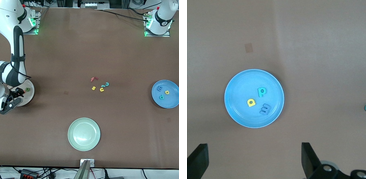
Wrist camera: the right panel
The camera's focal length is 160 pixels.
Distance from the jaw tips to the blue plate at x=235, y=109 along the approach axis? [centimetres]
Counting only the direction the gripper points, the blue plate at x=235, y=109 is ahead of the jaw tips by 37.4 centimetres.
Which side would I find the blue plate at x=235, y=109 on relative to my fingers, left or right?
With respect to the fingers, the blue plate at x=235, y=109 is located on the left.
